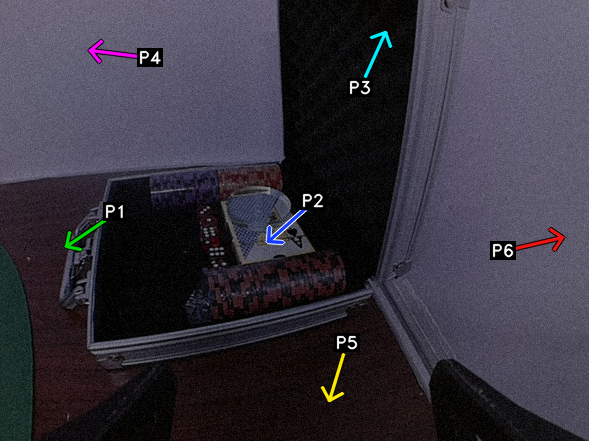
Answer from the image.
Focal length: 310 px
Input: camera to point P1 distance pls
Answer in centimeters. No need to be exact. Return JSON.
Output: {"answer_cm": 25}
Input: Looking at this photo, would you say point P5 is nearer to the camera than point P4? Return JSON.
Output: {"answer": true}
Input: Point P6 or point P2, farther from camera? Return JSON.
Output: {"answer": "point P2"}
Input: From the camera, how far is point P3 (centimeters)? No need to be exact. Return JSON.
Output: {"answer_cm": 15}
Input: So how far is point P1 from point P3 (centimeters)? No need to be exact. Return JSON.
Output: {"answer_cm": 33}
